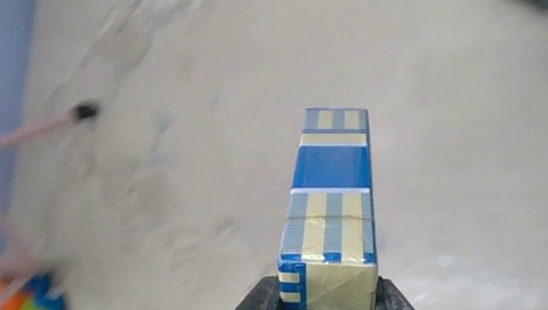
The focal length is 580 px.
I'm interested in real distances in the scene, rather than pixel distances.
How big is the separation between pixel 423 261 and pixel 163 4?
0.43 m

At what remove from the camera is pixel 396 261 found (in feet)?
1.25

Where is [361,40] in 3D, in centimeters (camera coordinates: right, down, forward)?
(6.7, -8.5, 44.7)

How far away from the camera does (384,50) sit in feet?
1.41

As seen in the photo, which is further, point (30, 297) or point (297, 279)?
point (30, 297)

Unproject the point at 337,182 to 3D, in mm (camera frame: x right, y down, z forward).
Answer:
(16, 7, 148)

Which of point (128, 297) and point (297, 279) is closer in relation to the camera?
point (297, 279)

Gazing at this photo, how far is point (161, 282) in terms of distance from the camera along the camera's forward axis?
0.56 meters

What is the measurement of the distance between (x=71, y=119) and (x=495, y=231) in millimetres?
519

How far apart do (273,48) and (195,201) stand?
0.16 m

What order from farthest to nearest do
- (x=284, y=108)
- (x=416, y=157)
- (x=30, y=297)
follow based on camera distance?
(x=30, y=297) > (x=284, y=108) > (x=416, y=157)

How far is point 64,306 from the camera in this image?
2.232 feet

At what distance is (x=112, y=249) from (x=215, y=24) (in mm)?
259

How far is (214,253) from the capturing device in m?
0.52

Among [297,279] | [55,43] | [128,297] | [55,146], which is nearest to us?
[297,279]

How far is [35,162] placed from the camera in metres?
0.81

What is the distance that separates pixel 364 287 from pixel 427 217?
268 millimetres

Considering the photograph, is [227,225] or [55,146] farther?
[55,146]

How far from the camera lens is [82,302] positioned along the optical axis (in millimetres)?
658

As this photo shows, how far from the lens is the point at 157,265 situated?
57.3 centimetres

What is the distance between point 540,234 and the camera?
31.7 cm

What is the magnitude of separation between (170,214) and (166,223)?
0.01m

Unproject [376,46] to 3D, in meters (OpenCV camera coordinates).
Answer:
(0.076, -0.080, 0.435)
